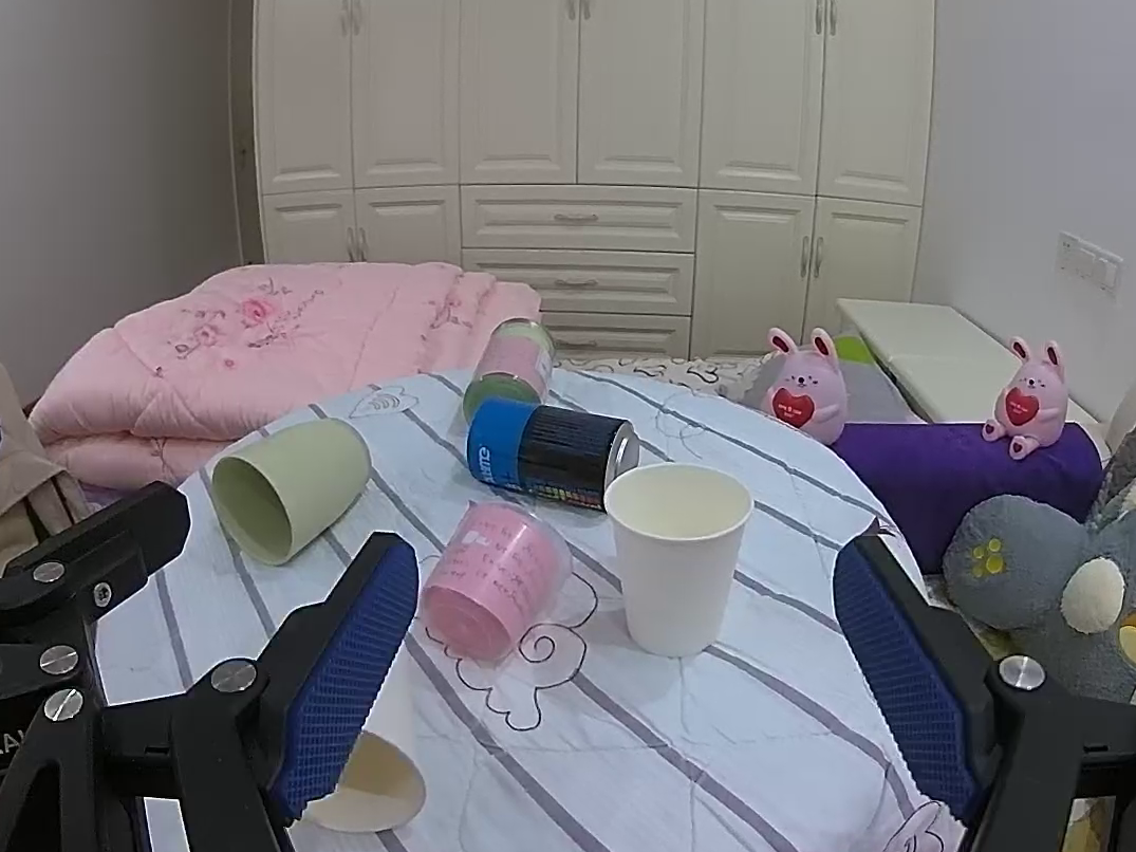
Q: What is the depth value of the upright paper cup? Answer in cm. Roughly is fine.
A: Roughly 29 cm.
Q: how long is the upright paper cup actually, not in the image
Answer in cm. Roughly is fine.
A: around 10 cm
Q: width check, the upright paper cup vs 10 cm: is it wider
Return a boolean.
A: false
